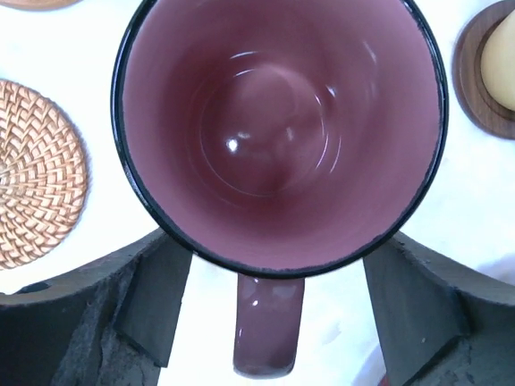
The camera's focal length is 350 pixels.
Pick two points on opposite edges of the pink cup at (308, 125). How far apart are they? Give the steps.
Actual size ≈ 8.3 cm
Edge pixels: (152, 214), (438, 52)
Size in pixels = sqrt((438 - 152)^2 + (214 - 52)^2) = 329 px
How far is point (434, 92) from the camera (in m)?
0.093
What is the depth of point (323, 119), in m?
0.142
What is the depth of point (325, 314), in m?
0.223
